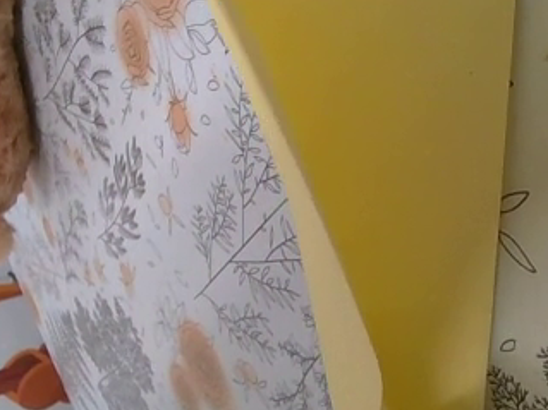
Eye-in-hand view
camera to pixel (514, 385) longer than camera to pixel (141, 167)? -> No.
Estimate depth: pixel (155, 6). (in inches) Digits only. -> 9.3
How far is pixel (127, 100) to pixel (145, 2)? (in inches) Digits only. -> 2.0
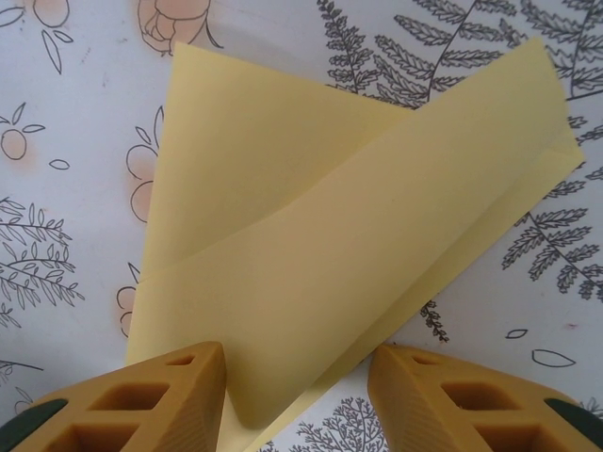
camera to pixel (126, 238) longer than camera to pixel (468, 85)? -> Yes.
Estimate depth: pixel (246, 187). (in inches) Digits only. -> 3.4
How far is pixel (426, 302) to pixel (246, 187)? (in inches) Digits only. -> 1.9
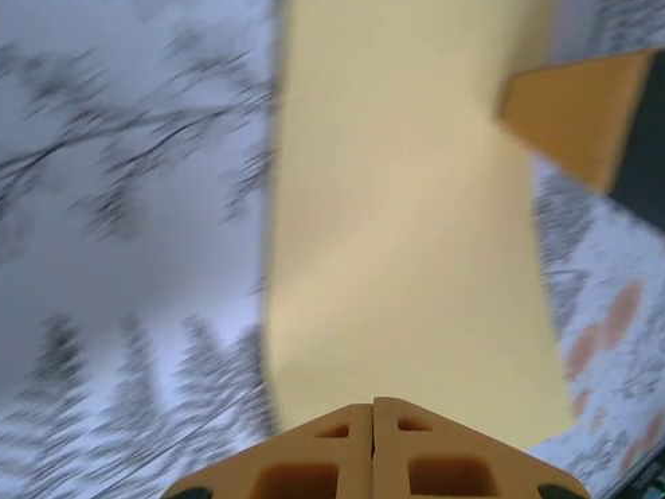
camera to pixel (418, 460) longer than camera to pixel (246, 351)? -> No.
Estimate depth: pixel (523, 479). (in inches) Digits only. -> 2.5
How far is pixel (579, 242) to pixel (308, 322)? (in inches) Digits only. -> 5.4
